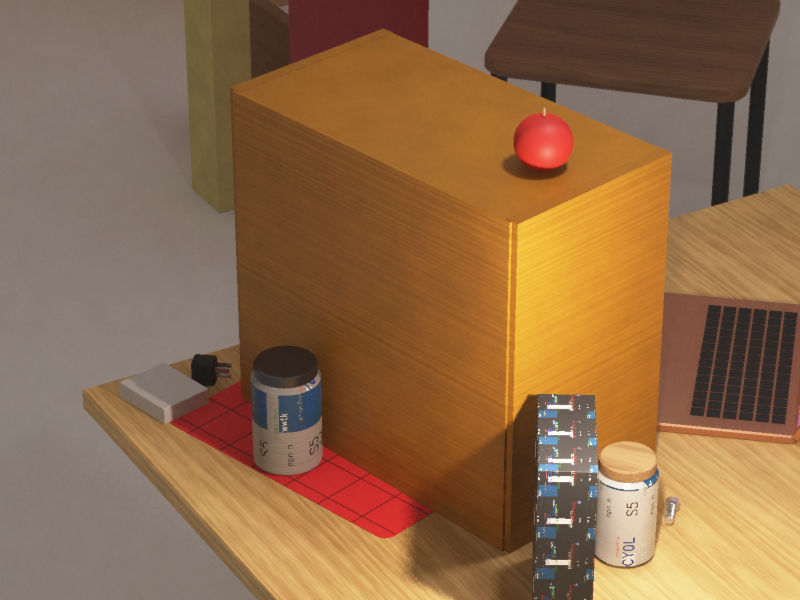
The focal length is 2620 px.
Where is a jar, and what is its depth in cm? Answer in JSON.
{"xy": [626, 504], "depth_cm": 278.9}
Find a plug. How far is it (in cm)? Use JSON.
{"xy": [208, 369], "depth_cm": 314.5}
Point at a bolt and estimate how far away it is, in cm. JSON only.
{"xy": [671, 509], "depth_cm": 291.1}
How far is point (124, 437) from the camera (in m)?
3.069
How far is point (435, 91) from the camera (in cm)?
293.1
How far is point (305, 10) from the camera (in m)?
4.322
